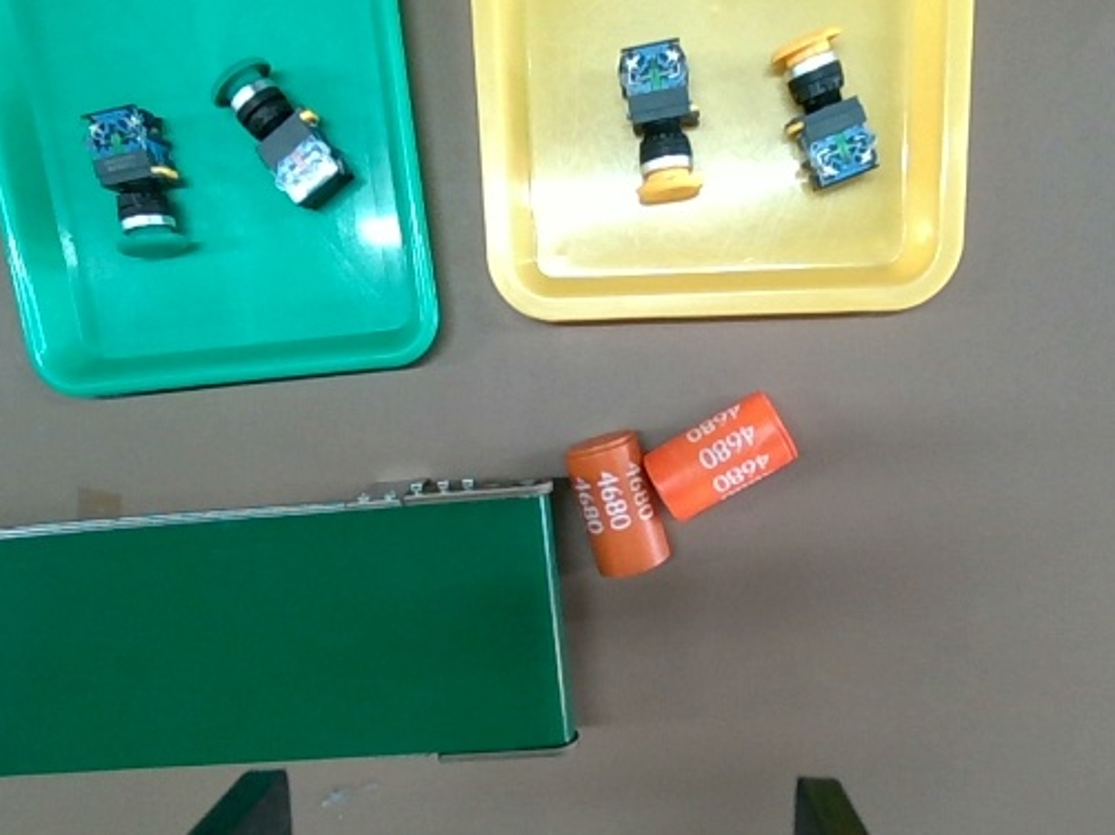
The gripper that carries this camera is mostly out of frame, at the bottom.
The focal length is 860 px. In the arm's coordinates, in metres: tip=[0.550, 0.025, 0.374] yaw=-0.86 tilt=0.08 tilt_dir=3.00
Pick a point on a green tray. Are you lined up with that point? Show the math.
Green tray: pixel (283, 292)
Spot straight below the gripper: (618, 490)
Gap right in the image ≈ -0.205 m
Gap up in the image ≈ 0.118 m
Image right, in the arm's axes = (cos(yaw), sin(yaw)) = (cos(-0.86), sin(-0.86)) = (0.652, -0.758)
Image up, in the arm's axes = (-sin(yaw), cos(yaw)) = (0.758, 0.652)
Move = gap right × image right + gap up × image up = -0.205 × (0.652, -0.758) + 0.118 × (0.758, 0.652) = (-0.044, 0.232) m
Target = tip + move = (0.550, 0.025) + (-0.044, 0.232) = (0.506, 0.257) m
Distance to move = √((-0.044)² + 0.232²) = 0.236 m
Lined up (within 0.02 m)? 0.236 ≥ 0.02, so no
